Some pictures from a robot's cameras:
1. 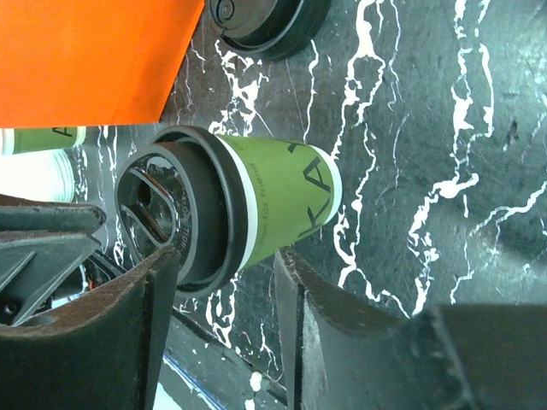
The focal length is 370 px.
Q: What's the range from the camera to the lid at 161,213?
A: It's roughly 18.5 cm from the lens.
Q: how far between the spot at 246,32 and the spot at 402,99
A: Approximately 10.4 cm.
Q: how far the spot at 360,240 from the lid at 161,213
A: 13.2 cm or so.
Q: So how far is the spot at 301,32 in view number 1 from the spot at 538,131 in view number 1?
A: Around 14.1 cm.
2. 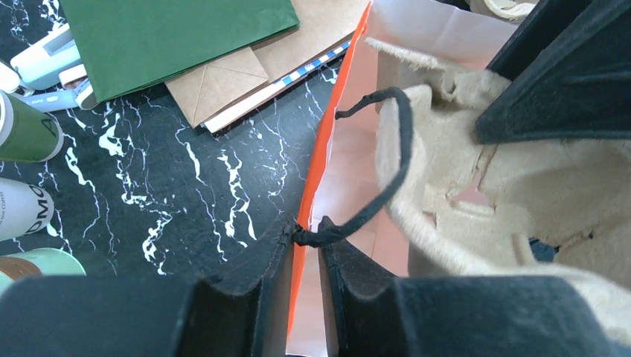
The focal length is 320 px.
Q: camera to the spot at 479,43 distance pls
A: It's about 20.9 cm away.
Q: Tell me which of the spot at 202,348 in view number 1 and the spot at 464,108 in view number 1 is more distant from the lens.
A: The spot at 202,348 in view number 1 is the more distant one.
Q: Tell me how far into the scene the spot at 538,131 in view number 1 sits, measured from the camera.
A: It's 18.0 cm away.
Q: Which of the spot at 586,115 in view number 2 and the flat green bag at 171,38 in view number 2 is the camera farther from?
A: The flat green bag at 171,38 in view number 2 is further.
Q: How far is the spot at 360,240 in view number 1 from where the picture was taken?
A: Roughly 25.0 cm.
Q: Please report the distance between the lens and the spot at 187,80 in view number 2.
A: Around 40.5 cm.
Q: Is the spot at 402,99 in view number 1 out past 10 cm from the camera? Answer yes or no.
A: yes
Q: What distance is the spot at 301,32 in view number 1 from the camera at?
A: The camera is 23.8 cm from the spot at 301,32 in view number 1.
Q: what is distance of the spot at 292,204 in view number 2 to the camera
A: About 43.8 cm from the camera.
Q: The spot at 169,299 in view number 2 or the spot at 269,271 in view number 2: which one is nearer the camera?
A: That's the spot at 169,299 in view number 2.
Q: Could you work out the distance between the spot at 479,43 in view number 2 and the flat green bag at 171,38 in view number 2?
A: approx 34.9 cm
